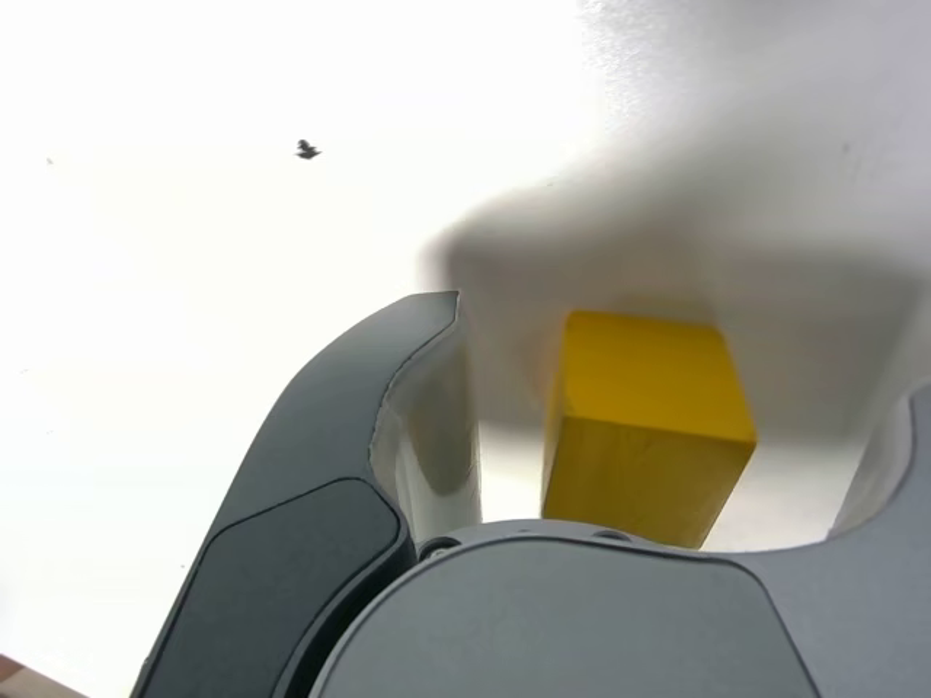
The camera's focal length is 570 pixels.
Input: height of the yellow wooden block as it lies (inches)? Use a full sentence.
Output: As it sits, the yellow wooden block is 1.7 inches tall.
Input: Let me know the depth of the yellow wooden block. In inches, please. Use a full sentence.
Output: The yellow wooden block lies at roughly 4.6 inches from the camera.
